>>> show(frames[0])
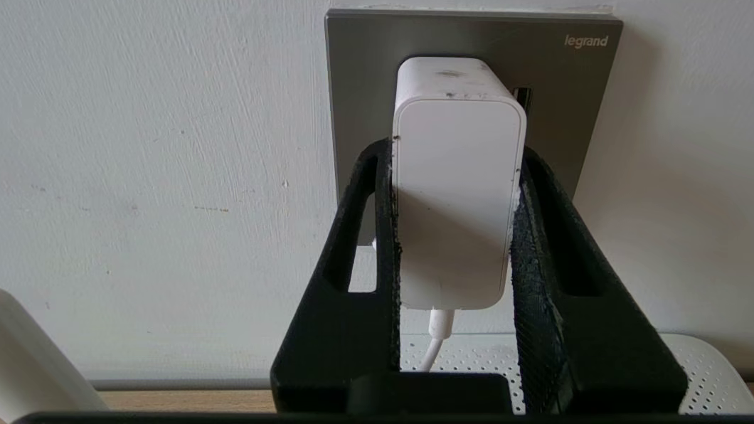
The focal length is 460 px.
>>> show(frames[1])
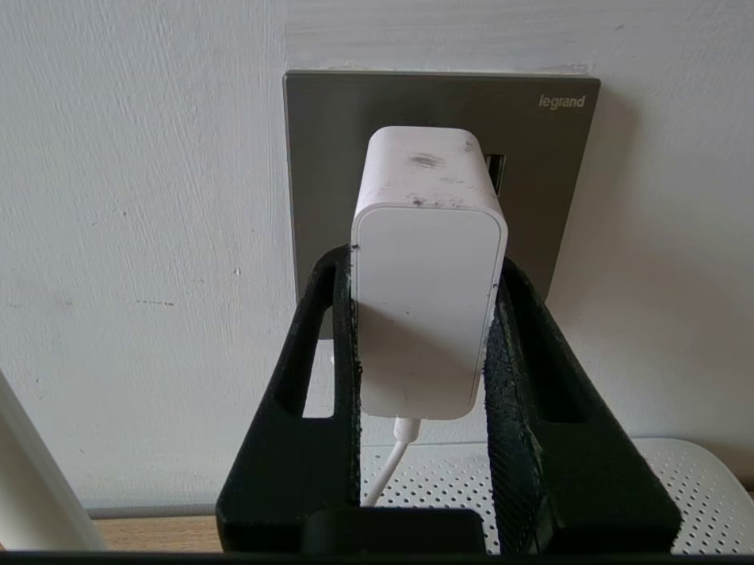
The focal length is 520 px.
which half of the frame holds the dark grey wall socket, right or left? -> right
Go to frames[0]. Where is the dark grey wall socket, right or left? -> right
